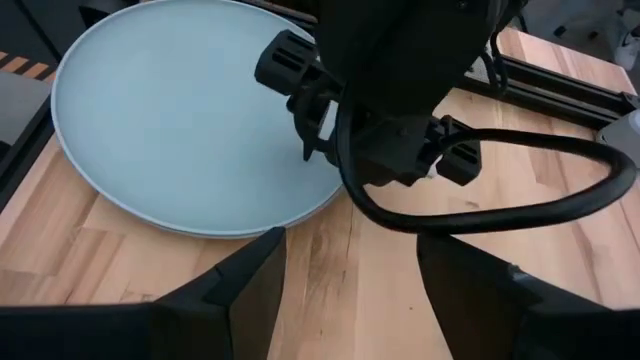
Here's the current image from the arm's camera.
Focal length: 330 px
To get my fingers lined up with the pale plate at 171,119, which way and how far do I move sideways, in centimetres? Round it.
15 centimetres to the left
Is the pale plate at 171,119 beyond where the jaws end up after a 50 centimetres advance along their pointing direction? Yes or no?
no
